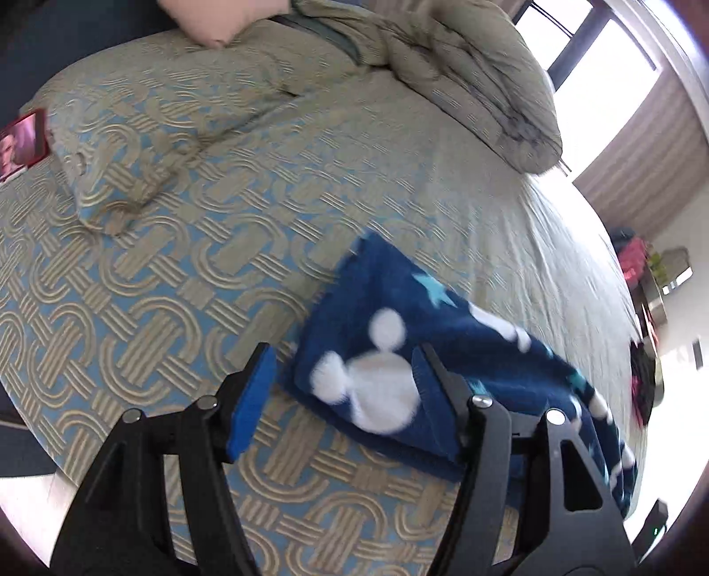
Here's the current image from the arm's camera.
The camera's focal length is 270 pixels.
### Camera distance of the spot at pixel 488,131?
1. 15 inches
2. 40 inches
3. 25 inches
3. 25 inches

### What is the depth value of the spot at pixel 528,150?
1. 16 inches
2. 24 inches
2. 24 inches

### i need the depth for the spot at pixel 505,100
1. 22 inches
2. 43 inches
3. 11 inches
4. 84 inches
1. 22 inches

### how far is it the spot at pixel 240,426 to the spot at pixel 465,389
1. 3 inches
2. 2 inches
1. 3 inches

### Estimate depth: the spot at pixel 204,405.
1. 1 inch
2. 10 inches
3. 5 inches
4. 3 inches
4. 3 inches

